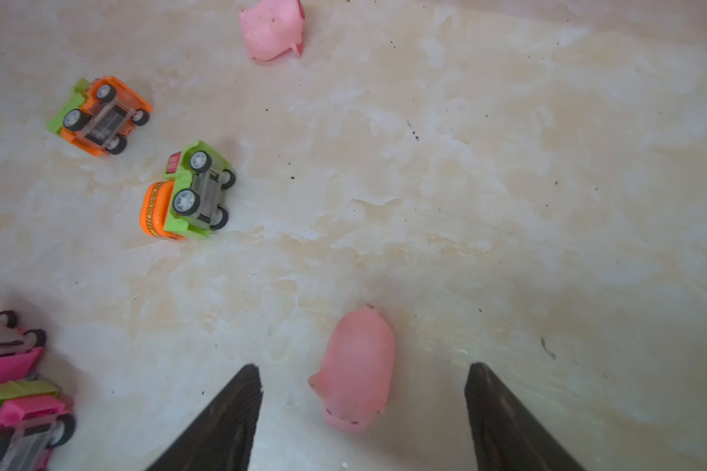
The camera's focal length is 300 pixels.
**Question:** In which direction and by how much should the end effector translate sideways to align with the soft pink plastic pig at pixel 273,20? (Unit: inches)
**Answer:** 2.1 inches to the left

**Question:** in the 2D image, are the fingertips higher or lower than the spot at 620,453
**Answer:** higher

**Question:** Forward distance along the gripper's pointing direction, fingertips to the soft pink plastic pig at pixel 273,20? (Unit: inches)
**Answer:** roughly 6.1 inches

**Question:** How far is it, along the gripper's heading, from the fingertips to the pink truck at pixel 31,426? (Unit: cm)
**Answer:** roughly 2.1 centimeters

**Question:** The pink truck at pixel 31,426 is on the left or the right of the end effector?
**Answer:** left

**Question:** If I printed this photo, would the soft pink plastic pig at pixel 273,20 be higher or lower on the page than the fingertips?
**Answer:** higher

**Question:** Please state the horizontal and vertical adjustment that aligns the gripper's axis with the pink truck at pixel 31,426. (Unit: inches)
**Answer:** 5.9 inches to the left / 2.3 inches down

